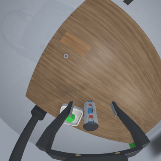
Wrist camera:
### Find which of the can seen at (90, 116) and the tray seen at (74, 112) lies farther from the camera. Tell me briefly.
The tray is farther.

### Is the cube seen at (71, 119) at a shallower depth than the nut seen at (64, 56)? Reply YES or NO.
NO

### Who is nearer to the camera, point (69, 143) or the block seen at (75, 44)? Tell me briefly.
That's the block seen at (75, 44).

